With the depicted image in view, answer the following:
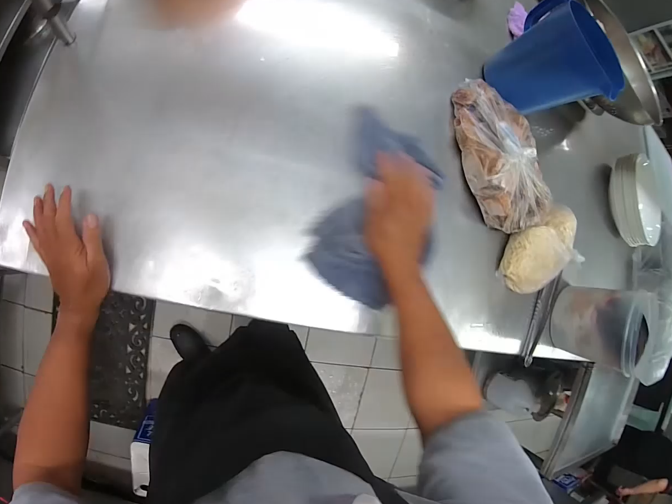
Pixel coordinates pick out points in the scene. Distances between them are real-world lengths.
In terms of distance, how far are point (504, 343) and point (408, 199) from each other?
0.345m

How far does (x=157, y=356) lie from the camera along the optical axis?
1.148 metres

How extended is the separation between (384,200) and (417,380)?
23.9 centimetres

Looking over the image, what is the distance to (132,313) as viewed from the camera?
3.655 ft

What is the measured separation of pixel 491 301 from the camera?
22.64 inches

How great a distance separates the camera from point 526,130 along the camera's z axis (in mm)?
532

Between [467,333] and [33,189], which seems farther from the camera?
[467,333]

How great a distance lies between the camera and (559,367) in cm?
135.8

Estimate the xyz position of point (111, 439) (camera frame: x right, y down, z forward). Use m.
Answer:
(-1.021, 0.867, 1.160)

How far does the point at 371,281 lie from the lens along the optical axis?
0.460 m

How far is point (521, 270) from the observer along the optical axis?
1.789 ft

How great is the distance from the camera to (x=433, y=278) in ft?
1.765

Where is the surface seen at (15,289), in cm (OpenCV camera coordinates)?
(-120.8, 11.6, 87.1)

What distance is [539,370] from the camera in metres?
1.312

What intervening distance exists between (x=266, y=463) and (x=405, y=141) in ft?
1.535

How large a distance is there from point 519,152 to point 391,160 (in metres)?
0.237

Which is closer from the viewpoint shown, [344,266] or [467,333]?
[344,266]

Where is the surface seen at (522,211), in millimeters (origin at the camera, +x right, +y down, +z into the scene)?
(319, -74, 520)

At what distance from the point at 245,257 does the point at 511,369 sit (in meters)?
1.365

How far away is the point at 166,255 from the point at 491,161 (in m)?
0.505
